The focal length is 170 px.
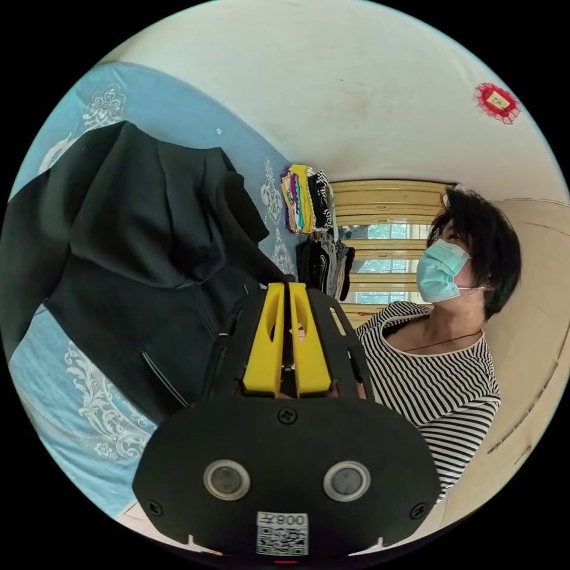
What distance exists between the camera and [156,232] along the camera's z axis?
24.7 cm

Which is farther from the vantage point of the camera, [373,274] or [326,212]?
[373,274]

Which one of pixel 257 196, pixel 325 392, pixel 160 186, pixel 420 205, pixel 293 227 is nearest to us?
pixel 325 392

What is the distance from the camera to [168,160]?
216 millimetres

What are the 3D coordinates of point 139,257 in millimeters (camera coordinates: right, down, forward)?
(-255, -59, 222)

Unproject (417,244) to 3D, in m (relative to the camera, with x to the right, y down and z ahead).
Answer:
(1.449, -0.520, 1.478)

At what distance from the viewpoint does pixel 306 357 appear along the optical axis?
0.240ft

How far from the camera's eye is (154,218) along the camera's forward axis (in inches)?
9.27

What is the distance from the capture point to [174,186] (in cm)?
24.7

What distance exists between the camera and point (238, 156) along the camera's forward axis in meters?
0.482

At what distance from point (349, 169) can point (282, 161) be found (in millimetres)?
716

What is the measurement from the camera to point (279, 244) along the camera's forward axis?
858mm

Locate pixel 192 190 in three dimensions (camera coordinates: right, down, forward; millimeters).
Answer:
(-202, -214, 288)

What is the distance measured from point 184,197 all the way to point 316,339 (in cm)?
36.8

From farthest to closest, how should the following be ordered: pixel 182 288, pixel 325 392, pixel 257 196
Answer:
pixel 257 196 > pixel 182 288 > pixel 325 392

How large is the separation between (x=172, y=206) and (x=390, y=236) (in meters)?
1.935

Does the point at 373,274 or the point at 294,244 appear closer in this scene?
the point at 294,244

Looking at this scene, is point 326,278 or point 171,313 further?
point 326,278

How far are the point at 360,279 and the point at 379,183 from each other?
110.3 centimetres

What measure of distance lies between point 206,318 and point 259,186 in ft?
1.917

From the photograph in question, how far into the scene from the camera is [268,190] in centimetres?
71.7

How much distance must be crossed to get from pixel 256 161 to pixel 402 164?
4.067 ft

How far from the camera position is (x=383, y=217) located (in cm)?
148.5
